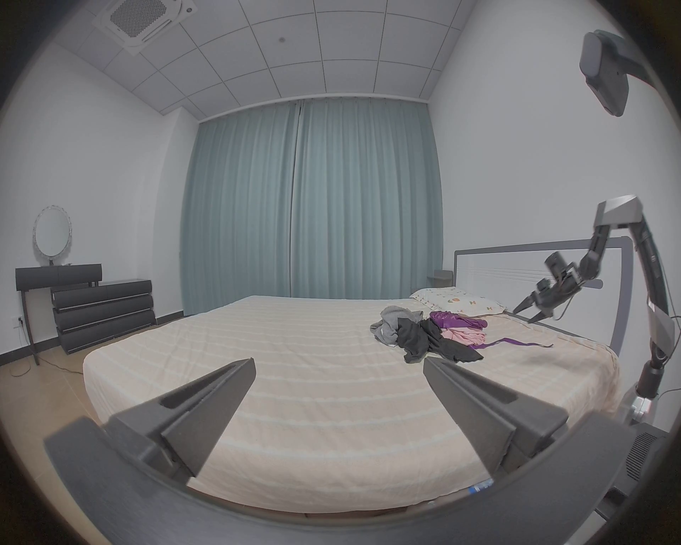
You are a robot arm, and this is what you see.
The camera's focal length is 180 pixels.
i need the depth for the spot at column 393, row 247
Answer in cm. 191.9 centimetres
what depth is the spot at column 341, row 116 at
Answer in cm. 184.0 centimetres
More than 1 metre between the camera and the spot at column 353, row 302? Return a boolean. true
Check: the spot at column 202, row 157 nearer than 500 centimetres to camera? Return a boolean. true
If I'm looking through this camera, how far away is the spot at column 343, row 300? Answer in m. 1.588 metres
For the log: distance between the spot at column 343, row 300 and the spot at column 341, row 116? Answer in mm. 2173 millimetres
